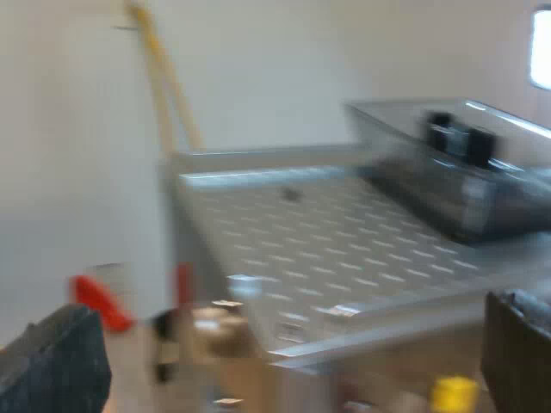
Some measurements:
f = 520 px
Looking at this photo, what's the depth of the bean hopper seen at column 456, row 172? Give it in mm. 341 millimeters
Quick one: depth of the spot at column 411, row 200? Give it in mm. 386 millimeters
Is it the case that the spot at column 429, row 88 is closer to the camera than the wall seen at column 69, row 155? no
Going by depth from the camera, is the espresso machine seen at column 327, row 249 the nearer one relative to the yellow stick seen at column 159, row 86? yes
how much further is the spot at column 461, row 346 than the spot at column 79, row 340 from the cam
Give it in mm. 172 millimeters
